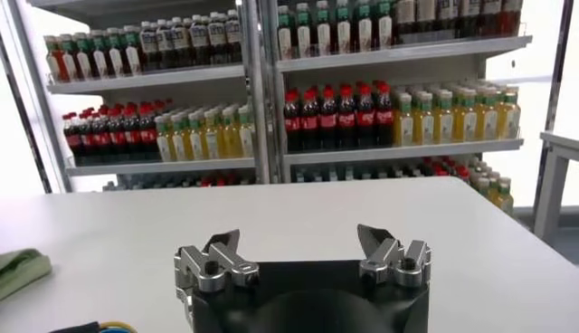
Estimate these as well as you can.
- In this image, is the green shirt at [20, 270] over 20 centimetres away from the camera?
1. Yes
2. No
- 1
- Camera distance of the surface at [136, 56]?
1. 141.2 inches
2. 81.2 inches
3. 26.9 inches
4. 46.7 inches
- 4
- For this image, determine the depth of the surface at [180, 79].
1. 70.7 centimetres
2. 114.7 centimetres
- 2
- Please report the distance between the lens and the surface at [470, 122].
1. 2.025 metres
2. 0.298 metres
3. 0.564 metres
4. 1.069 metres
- 4
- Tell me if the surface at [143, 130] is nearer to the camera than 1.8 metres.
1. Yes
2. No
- 1
